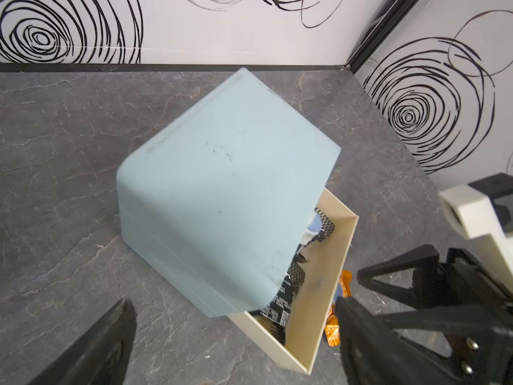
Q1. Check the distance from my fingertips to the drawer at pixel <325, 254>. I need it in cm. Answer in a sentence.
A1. The drawer at pixel <325, 254> is 22.3 cm away.

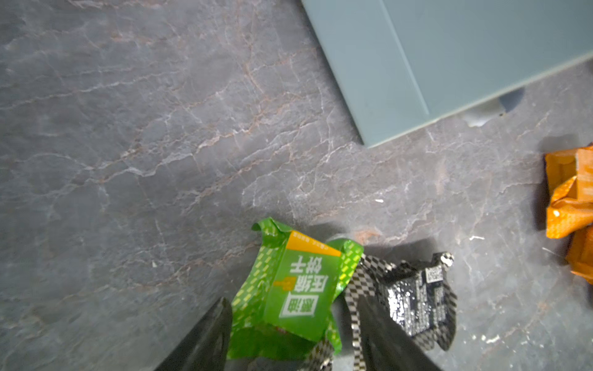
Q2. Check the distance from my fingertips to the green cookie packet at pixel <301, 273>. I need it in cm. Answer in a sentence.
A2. The green cookie packet at pixel <301, 273> is 1.3 cm away.

